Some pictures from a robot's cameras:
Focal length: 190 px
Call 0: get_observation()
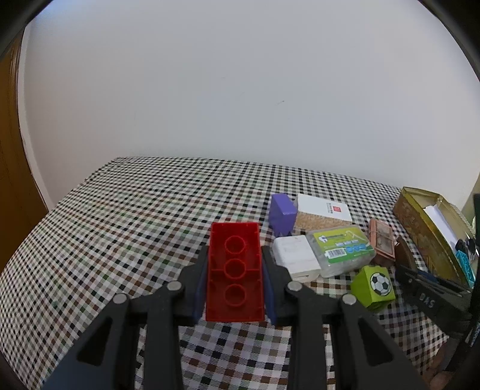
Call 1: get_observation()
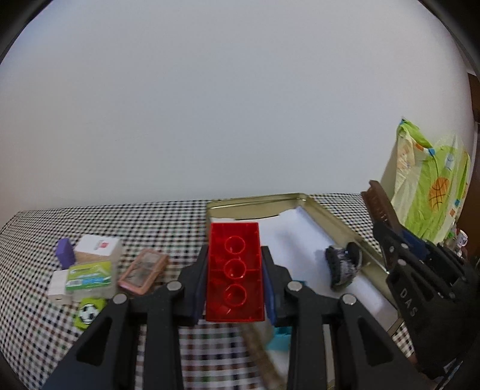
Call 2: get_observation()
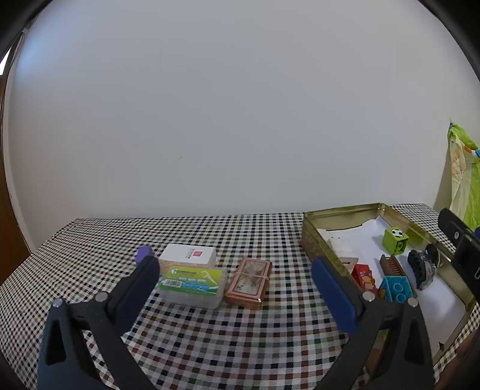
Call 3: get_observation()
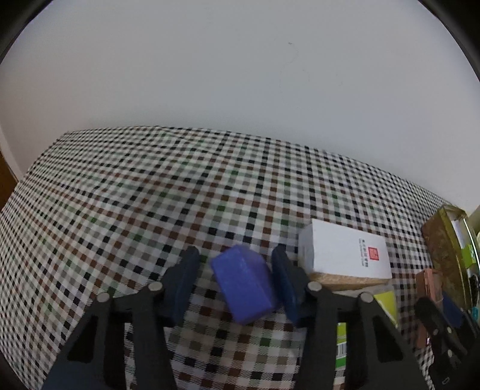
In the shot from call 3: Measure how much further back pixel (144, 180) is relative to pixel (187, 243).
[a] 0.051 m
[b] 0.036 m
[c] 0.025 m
b
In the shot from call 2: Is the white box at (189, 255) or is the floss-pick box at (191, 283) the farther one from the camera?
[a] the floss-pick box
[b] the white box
b
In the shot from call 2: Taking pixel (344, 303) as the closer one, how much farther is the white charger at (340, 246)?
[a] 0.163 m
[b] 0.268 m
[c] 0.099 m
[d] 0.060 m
a
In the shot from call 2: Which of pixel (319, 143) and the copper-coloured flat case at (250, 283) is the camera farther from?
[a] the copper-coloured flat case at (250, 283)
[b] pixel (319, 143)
b
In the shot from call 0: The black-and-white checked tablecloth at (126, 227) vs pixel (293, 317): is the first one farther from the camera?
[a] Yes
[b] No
a
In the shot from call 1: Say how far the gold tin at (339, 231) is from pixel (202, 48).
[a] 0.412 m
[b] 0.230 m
a
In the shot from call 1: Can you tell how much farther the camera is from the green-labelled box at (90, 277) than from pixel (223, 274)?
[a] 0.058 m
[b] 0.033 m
a
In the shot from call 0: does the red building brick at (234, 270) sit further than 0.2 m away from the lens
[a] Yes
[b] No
b
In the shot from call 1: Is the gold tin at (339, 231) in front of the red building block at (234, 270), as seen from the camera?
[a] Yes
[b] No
b
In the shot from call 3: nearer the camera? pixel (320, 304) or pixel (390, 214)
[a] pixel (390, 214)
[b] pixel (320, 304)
b
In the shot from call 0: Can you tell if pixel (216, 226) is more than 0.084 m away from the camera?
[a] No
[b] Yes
b
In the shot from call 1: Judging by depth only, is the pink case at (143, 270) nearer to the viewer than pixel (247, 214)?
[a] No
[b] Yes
b
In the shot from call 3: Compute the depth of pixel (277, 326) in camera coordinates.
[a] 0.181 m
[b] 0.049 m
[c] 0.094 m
c
